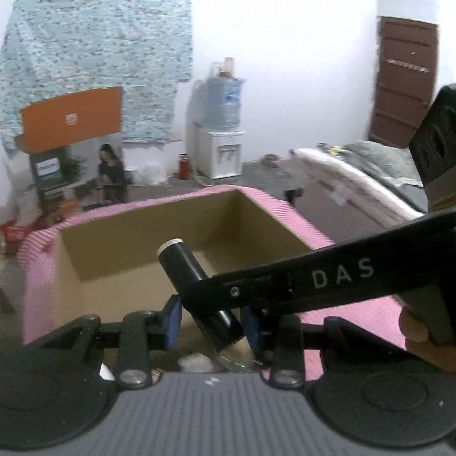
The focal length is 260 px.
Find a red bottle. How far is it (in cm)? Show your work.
Location: (183, 166)
Opposite edges: (183, 180), (184, 153)
Span in the image = sqrt((184 - 183)^2 + (180 - 153)^2) = 27 px
True span: about 19.3 cm
Depth = focal length * true span / span in the image = 260 * 19.3 / 27 = 185.9 cm
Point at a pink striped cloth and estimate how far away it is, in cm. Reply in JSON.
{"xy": [33, 281], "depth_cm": 37.4}
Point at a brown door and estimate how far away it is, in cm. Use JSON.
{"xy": [405, 81], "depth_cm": 178.3}
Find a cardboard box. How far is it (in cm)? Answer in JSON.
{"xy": [127, 248], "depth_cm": 40.7}
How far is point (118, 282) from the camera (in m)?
0.403
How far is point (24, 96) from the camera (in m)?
1.151
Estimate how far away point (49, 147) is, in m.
0.888
